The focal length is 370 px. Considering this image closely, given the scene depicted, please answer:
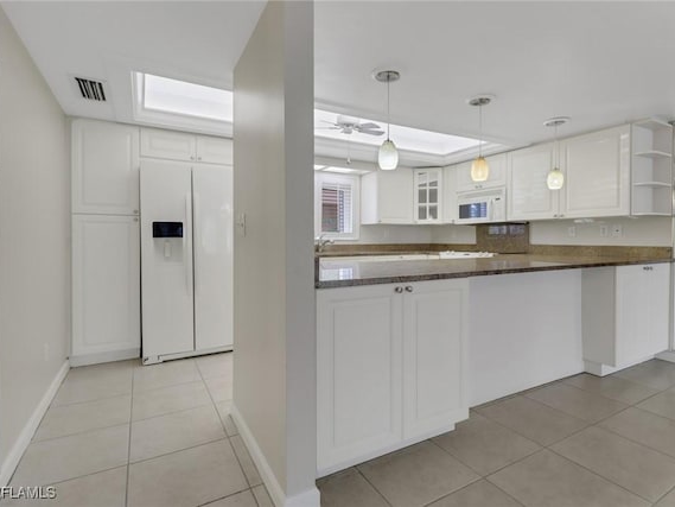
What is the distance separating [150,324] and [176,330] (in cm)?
22

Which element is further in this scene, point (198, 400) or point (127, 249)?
point (127, 249)

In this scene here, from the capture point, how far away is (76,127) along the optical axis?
3.26 meters

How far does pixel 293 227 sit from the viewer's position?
1.48 metres

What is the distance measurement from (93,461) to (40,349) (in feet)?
2.96

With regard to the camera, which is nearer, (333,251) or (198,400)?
(198,400)

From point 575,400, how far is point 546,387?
0.24m

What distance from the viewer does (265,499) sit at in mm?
1624

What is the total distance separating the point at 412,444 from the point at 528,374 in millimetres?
1187

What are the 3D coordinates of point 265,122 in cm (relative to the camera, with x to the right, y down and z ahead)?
(-33, -59, 171)

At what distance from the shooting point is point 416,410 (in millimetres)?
1898

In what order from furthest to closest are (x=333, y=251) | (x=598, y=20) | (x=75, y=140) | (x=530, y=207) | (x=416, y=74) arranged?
(x=333, y=251), (x=530, y=207), (x=75, y=140), (x=416, y=74), (x=598, y=20)

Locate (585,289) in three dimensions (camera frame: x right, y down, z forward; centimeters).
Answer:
(201, 29, 291)

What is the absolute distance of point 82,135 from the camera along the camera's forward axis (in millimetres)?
3281

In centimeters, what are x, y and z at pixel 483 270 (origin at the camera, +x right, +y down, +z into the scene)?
(82, 9, 204)

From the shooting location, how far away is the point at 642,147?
318 centimetres

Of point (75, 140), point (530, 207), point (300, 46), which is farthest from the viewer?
point (530, 207)

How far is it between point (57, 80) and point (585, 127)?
4.25 m

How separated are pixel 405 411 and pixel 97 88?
2.91 meters

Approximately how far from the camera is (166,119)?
332cm

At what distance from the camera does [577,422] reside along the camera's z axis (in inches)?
86.2

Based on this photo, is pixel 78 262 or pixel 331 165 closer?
pixel 78 262

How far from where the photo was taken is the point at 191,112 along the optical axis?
11.2 ft
